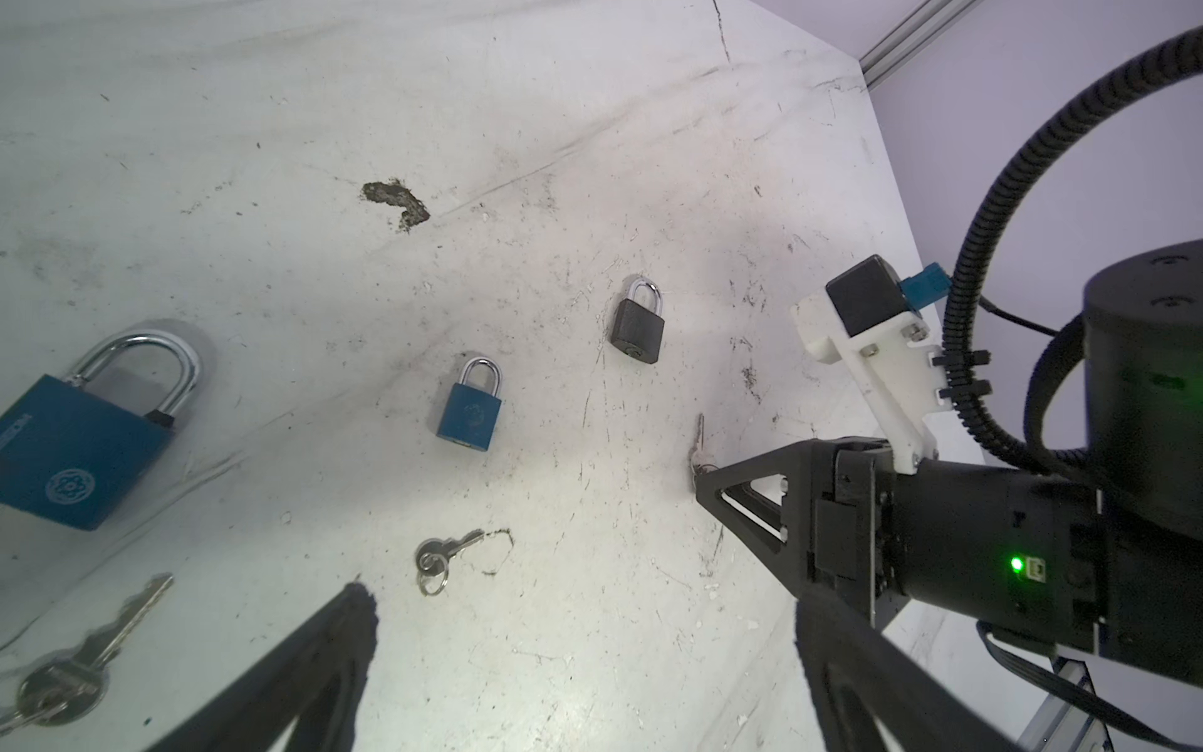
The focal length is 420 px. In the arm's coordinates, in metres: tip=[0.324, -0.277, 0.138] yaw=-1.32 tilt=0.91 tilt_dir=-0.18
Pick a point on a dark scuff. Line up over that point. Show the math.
Dark scuff: pixel (393, 202)
Where the gripper would land: (462, 571)
Gap right in the picture ≈ -0.051 m
Gap up in the picture ≈ 0.165 m
Picture right, in the arm's axes = (cos(yaw), sin(yaw)) = (cos(-1.32), sin(-1.32)) = (0.248, -0.969)
Picture up, in the arm's axes = (-sin(yaw), cos(yaw)) = (0.969, 0.248)
Move = gap right × picture right + gap up × picture up = -0.051 × (0.248, -0.969) + 0.165 × (0.969, 0.248) = (0.147, 0.090) m
Target = tip + move = (0.324, -0.277) + (0.147, 0.090) = (0.471, -0.187) m
Length of the move = √(0.147² + 0.090²) = 0.172 m
Lined up before the move (within 0.02 m)? 0.172 ≥ 0.02, so no
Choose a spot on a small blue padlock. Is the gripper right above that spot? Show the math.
Small blue padlock: pixel (470, 410)
Where the gripper would land: (462, 571)
Gap right in the picture ≈ -0.005 m
Gap up in the picture ≈ 0.066 m
Picture right, in the arm's axes = (cos(yaw), sin(yaw)) = (cos(-1.32), sin(-1.32)) = (0.248, -0.969)
Picture up, in the arm's axes = (-sin(yaw), cos(yaw)) = (0.969, 0.248)
Move = gap right × picture right + gap up × picture up = -0.005 × (0.248, -0.969) + 0.066 × (0.969, 0.248) = (0.063, 0.021) m
Target = tip + move = (0.324, -0.277) + (0.063, 0.021) = (0.387, -0.256) m
Length of the move = √(0.063² + 0.021²) = 0.066 m
Lined up (within 0.02 m)? 0.066 ≥ 0.02, so no
